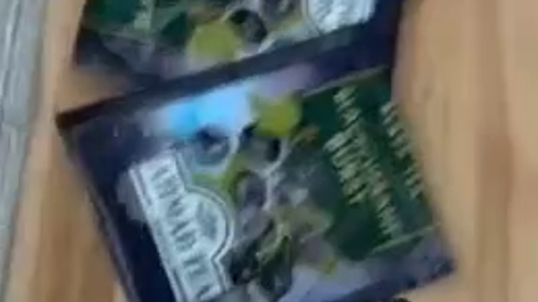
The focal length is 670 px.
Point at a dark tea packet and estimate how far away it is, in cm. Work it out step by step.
Pixel: (249, 162)
Edges: (113, 254), (408, 145)
Size in the image = √((408 − 113)² + (254 − 145)²) = 314 px
True size ≈ 7.8 cm
Distance = focal length × true size ÷ size in the image = 670 × 7.8 ÷ 314 = 16.6 cm
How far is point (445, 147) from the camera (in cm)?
17.9
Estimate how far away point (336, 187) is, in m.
0.167
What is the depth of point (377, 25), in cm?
17.7
